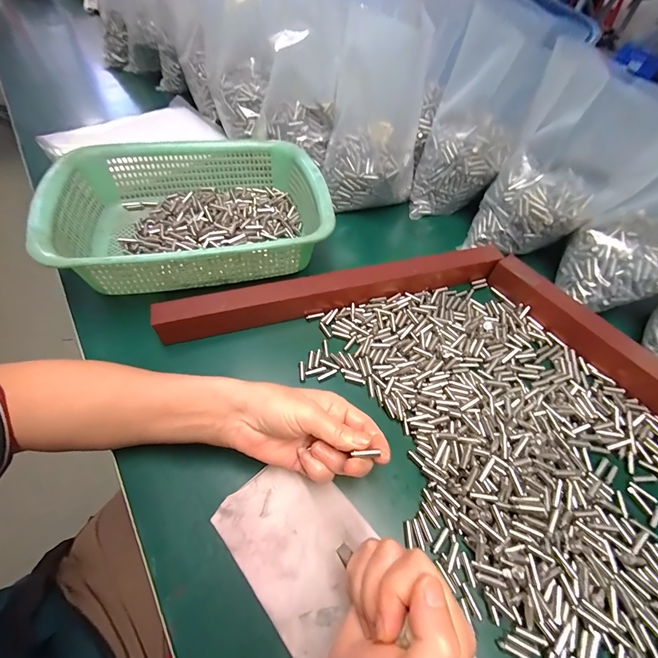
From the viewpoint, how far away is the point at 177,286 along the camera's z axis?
0.357 meters

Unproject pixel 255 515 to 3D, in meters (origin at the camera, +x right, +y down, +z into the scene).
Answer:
(-0.057, 0.145, 0.250)

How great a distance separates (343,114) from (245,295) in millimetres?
295

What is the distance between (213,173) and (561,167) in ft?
1.419

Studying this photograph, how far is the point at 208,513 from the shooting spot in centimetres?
25.3

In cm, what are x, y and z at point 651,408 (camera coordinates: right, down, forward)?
(31.9, 7.9, 31.9)

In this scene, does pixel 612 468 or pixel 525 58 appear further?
pixel 525 58

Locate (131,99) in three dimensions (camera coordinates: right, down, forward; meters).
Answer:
(-0.448, -0.520, 0.730)

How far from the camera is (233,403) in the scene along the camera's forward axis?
24.4 cm

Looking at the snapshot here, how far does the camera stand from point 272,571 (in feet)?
0.756

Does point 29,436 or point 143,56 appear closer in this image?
point 29,436

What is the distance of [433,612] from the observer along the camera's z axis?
14.3 centimetres

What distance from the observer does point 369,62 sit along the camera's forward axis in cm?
39.6

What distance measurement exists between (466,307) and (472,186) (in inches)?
7.24

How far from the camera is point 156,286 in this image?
1.131 feet

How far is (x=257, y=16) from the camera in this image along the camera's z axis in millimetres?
507

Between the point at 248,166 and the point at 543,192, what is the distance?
384 millimetres

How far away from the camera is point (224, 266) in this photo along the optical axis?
0.344 m

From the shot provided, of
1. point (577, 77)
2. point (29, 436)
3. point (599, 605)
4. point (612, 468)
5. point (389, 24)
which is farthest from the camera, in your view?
point (389, 24)

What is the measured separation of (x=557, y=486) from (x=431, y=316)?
19.1cm

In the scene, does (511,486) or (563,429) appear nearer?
(511,486)

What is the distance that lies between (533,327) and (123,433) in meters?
0.424

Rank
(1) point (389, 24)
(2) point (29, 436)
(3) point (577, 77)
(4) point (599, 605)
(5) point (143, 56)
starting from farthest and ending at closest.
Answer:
(5) point (143, 56), (1) point (389, 24), (3) point (577, 77), (2) point (29, 436), (4) point (599, 605)
